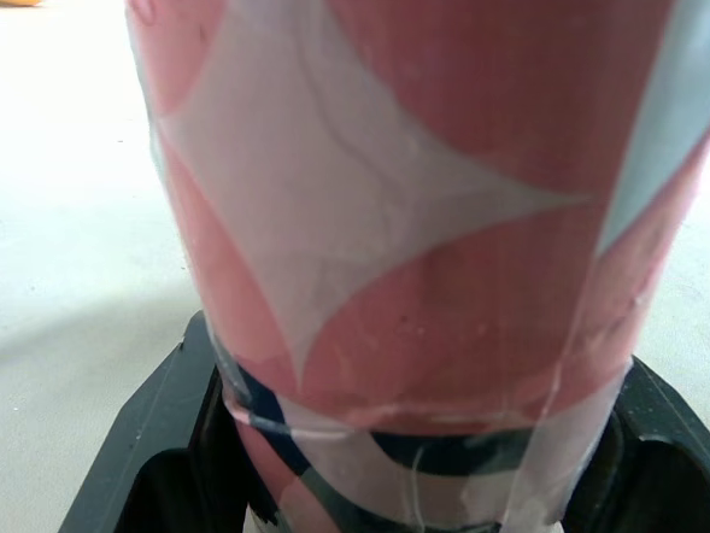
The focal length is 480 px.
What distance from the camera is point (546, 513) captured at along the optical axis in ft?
0.22

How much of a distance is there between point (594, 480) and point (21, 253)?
0.569 ft

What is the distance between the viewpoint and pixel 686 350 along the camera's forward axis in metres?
0.13

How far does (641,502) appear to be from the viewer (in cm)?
6.3

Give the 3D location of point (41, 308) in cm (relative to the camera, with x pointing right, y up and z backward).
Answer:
(-9.0, -1.2, -13.5)

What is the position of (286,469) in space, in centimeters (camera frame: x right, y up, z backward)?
(-0.9, -2.6, -6.1)

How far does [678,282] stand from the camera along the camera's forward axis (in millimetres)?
156

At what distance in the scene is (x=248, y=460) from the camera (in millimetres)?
66

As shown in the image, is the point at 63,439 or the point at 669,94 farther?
the point at 63,439

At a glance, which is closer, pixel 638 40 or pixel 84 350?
pixel 638 40

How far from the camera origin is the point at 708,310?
0.14 meters

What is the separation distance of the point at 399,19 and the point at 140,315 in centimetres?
11.8

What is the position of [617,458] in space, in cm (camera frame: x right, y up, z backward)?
(3.5, -2.5, -6.2)

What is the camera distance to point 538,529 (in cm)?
6.8

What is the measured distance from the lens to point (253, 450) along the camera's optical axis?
63 millimetres

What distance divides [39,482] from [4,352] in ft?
0.14

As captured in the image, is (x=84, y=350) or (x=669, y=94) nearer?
(x=669, y=94)

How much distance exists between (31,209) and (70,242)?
0.03 metres

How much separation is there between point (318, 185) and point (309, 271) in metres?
0.01

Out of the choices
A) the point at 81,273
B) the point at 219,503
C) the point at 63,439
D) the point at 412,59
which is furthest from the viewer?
the point at 81,273

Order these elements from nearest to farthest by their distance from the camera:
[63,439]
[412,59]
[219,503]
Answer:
[412,59] < [219,503] < [63,439]

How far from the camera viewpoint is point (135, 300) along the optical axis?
0.456 feet
